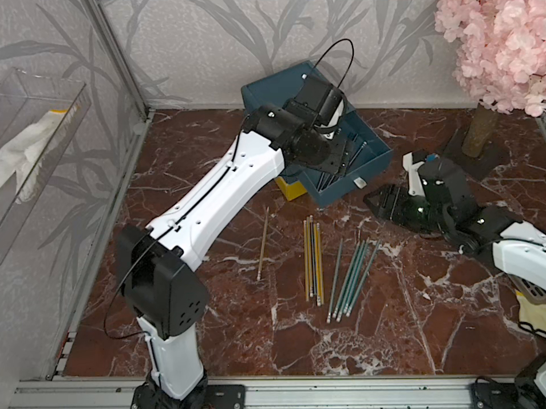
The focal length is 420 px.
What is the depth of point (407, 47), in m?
1.128
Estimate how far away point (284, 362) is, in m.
0.803
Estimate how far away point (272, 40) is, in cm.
110.4
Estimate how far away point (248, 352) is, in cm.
81.5
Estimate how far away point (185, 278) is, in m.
0.454
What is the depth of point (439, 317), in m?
0.857
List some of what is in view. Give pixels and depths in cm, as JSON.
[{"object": "white work glove", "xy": [25, 158], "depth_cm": 64.9}, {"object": "pink artificial blossom tree", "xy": [531, 7], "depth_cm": 62.7}]
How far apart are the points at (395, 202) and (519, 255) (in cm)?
22.6
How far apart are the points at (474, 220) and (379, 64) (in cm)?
64.2
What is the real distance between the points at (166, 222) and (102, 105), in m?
0.736
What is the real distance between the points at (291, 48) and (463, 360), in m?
0.824
